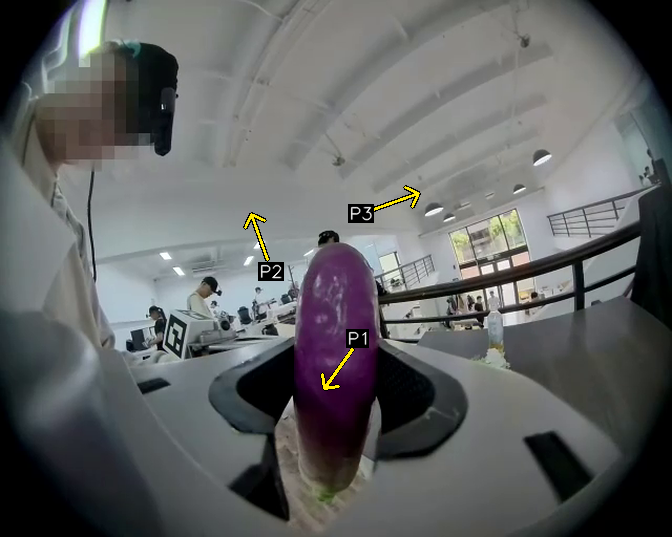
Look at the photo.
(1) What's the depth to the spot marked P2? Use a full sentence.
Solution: Looking through the camera, the spot marked P2 is about 2.23 m away.
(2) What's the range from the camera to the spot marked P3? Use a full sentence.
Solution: The distance from the camera to the spot marked P3 is 4.71 m.
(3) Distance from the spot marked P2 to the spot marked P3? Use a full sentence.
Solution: A string stretched from the spot marked P3 to the spot marked P2 would measure 5.03 m.
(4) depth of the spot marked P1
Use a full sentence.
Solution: In this image, the depth of the spot marked P1 is roughly 0.07 m.
